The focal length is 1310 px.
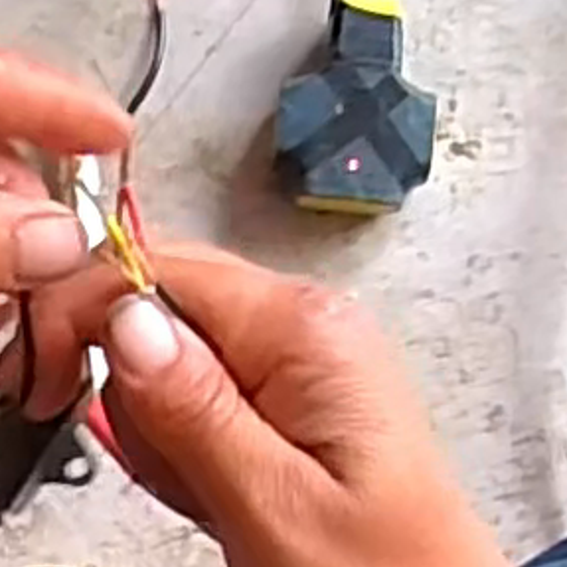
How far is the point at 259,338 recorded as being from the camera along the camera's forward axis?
0.264m

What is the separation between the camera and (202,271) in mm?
267

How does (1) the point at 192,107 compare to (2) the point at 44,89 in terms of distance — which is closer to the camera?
(2) the point at 44,89

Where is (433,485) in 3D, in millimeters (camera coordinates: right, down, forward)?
(30, 41, 268)

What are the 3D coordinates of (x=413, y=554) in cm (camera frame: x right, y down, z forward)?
(2.6, 5.3, 26.0)

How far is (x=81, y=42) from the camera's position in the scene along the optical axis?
696mm

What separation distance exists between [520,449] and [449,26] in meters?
0.230

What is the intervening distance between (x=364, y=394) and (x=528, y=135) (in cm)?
46.9

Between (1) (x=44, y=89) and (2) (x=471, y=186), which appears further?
(2) (x=471, y=186)

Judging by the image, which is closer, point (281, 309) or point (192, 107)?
point (281, 309)

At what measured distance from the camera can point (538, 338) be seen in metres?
0.693

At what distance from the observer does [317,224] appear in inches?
27.07

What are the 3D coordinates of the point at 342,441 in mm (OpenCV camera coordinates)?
(12, 31, 258)

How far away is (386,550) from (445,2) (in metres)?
0.512

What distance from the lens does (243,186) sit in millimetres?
677

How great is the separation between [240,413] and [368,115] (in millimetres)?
422

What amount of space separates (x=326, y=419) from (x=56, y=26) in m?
0.482

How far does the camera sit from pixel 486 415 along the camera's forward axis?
2.248 feet

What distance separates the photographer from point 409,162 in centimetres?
66.4

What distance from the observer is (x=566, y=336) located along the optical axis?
2.268 feet
